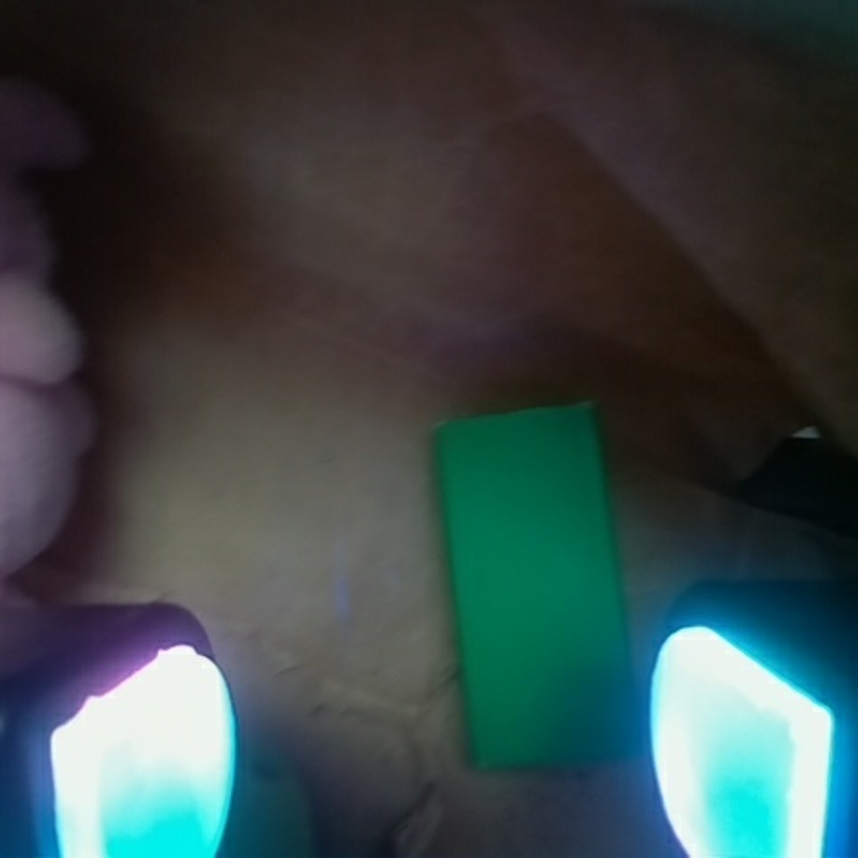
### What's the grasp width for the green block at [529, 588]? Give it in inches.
Just about 1.1 in.

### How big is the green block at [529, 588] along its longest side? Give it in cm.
Probably 6.0 cm.

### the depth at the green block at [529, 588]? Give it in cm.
Close to 10.2 cm.

